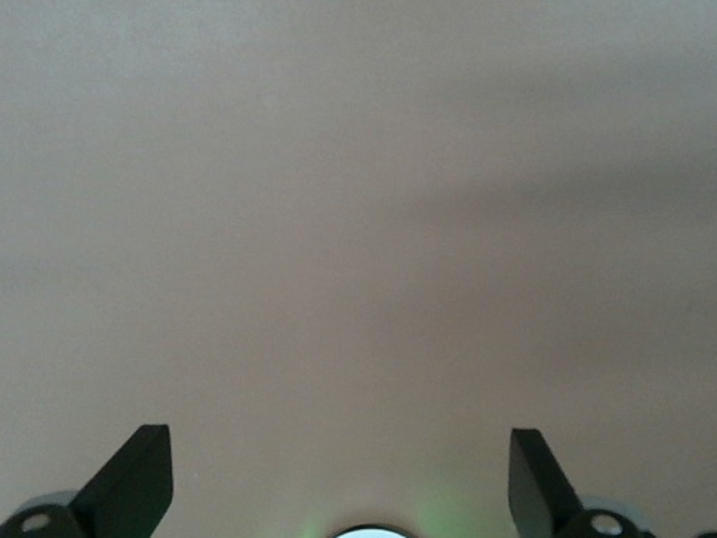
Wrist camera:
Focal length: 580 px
**Question:** Depth estimate for the surface at (495, 479), please. (Unit: millimetres) No need to be exact.
**Answer:** Approximately 675 mm.

**Question:** Quick check: how far is the surface at (617, 350) from the surface at (390, 77)? (Unit: millimetres) No need to be exact.
**Answer:** Approximately 374 mm.

**Question:** How far away does the surface at (471, 445) sit from the point where this was shot? (Unit: millimetres) No need to be exact.
**Answer:** Approximately 659 mm.

